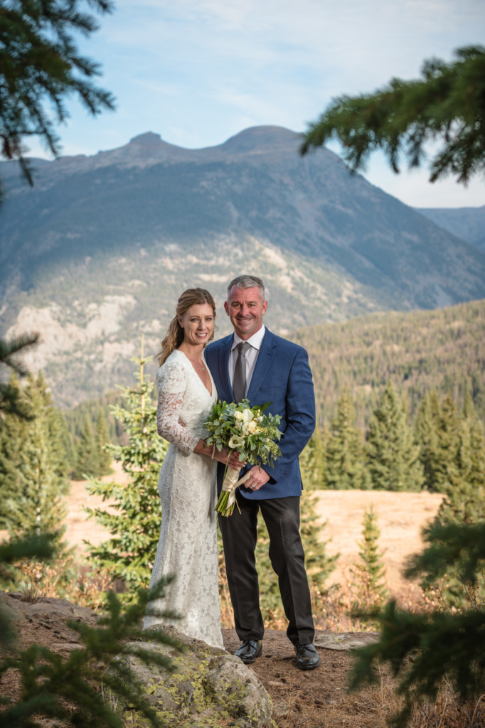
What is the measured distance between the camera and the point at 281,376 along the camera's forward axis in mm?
4957

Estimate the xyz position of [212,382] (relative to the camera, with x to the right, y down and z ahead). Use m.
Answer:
(-0.24, 0.15, 4.98)

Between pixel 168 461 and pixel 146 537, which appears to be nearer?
pixel 168 461

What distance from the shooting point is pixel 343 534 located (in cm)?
4106

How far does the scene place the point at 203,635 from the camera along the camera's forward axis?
4.66m

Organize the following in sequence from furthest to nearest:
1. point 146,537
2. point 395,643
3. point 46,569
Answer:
point 146,537, point 46,569, point 395,643

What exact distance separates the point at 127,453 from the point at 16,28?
10.1 metres

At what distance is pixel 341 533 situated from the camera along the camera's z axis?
41.2m

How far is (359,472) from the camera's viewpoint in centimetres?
5509

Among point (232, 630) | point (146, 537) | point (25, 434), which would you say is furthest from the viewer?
point (25, 434)

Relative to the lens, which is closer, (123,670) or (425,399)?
(123,670)

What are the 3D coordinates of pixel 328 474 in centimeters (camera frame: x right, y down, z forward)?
(786, 1014, 5541)

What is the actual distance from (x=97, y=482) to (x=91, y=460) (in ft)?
166

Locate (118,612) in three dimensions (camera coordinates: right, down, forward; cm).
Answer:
(-36, 72, 174)

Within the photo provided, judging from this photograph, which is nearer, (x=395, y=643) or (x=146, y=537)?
(x=395, y=643)

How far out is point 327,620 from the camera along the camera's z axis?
8.57 metres

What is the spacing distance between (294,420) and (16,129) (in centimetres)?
334

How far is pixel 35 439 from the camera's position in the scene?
2417 centimetres

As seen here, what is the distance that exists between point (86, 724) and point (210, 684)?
2.34m

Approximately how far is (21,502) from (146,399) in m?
15.0

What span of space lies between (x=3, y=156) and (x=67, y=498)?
47.5 m

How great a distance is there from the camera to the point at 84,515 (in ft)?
151

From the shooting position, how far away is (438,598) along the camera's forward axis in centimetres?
447
